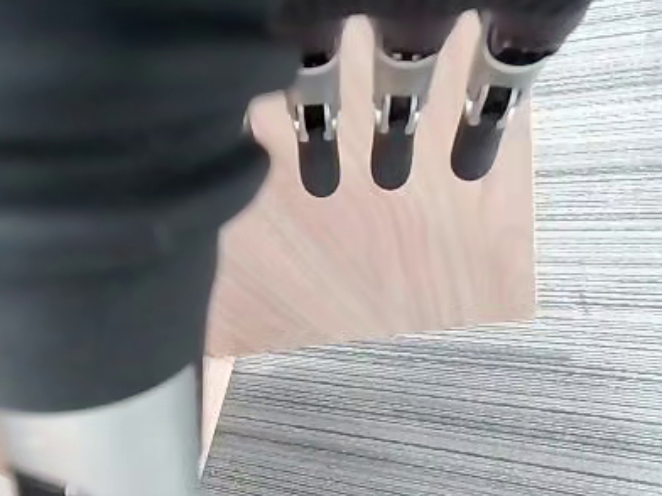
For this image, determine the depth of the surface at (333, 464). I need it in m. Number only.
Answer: 0.638
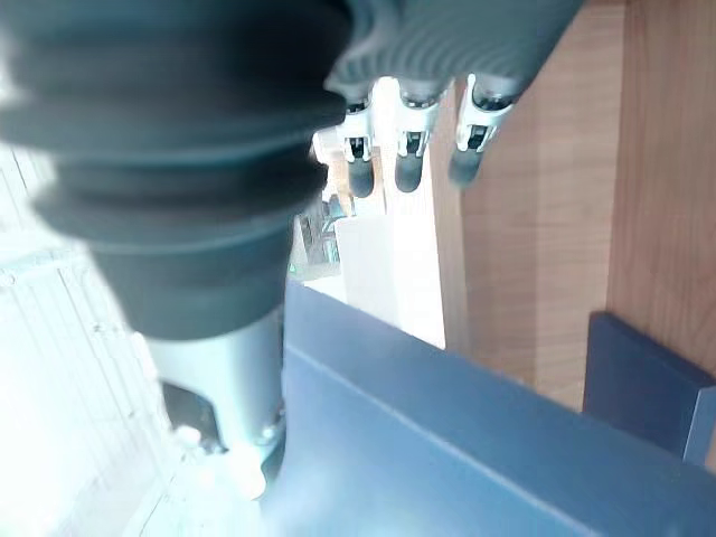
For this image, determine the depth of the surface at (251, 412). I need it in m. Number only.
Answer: 0.078
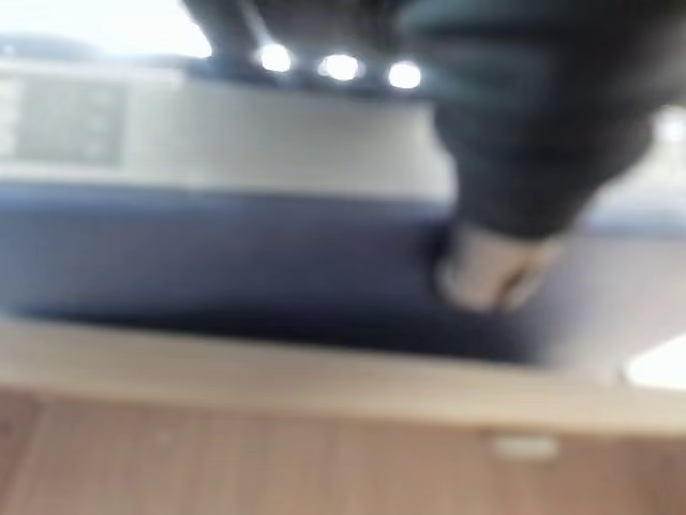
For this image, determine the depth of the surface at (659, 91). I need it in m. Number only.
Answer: 0.106
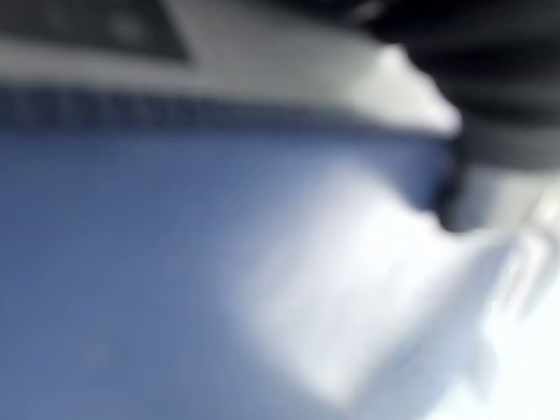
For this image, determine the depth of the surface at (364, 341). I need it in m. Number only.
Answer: 0.101
